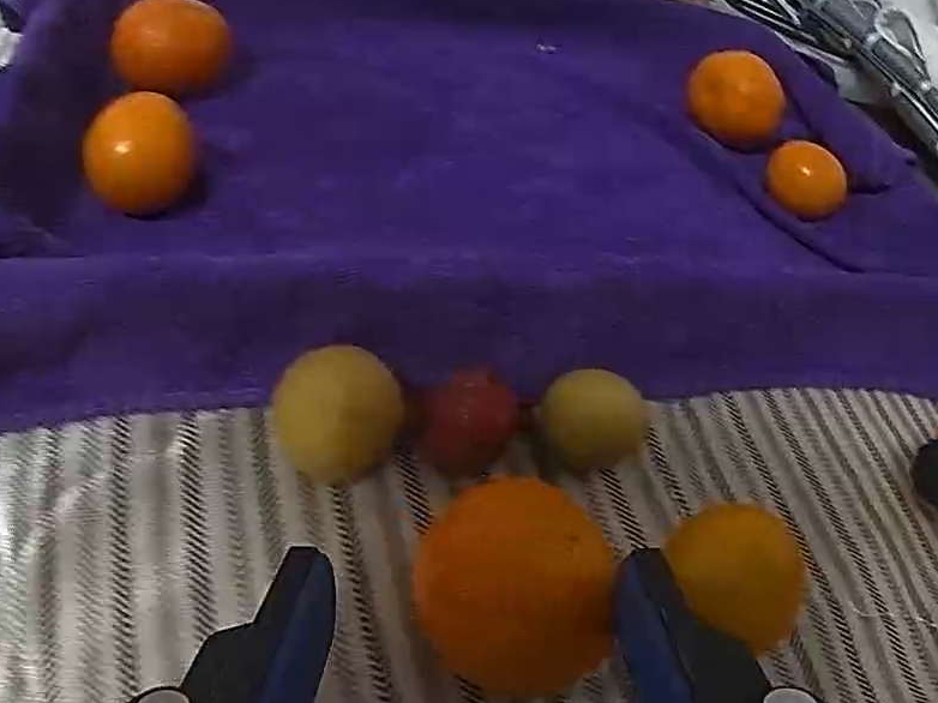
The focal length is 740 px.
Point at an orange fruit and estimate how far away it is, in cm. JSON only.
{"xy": [517, 571], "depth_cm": 11.1}
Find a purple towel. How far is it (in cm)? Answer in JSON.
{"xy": [457, 160], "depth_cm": 23.5}
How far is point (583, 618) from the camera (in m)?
0.113
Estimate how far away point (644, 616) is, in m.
0.098
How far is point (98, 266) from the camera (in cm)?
12.7
